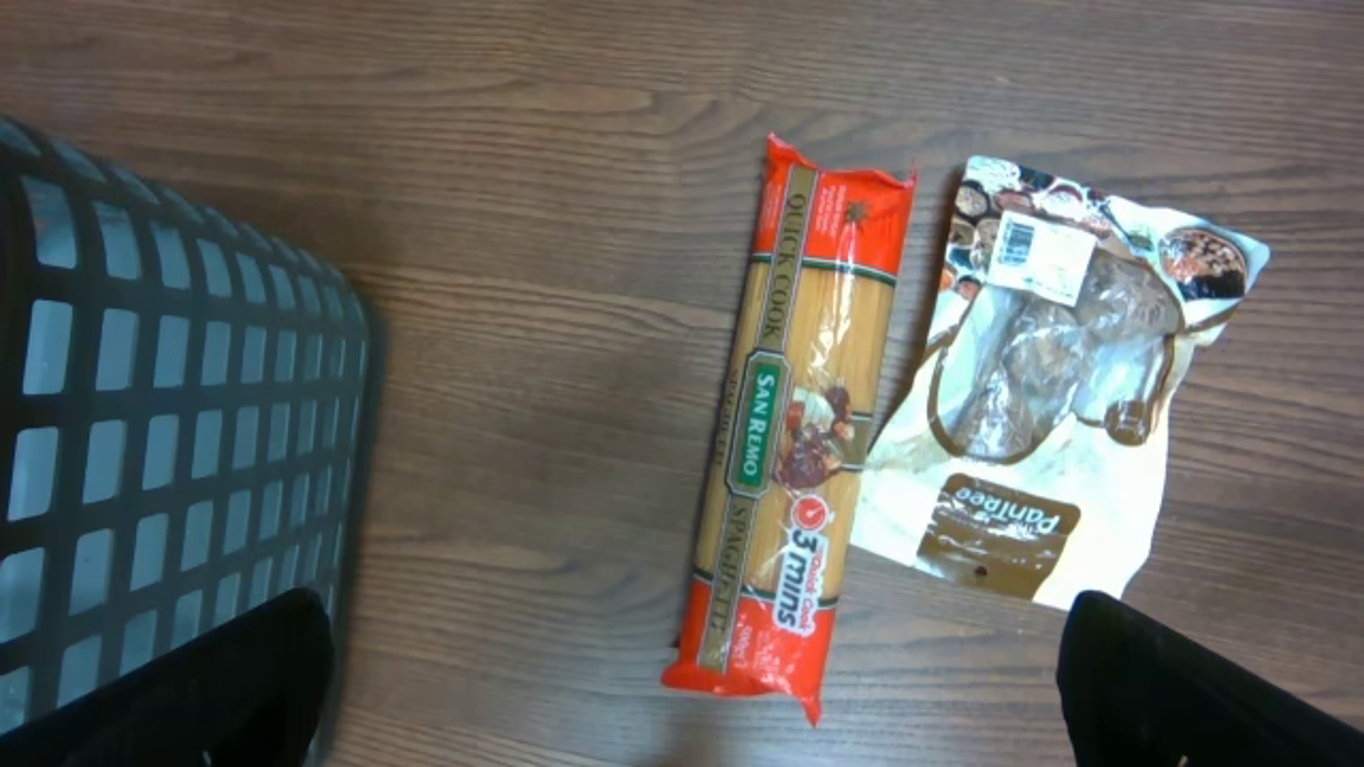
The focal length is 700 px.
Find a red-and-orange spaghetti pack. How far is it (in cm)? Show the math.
Location: (793, 433)
Endpoints: (741, 694), (843, 173)
Size in the image = √((843 - 741)² + (694 - 173)²) = 531 px
True size ≈ 28.6 cm
Depth = focal length × true size / size in the image = 700 × 28.6 / 531 = 37.7 cm
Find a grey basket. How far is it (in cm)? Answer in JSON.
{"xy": [186, 350], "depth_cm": 24.7}
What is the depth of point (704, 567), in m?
0.391
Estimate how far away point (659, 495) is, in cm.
41.8
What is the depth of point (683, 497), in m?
0.416
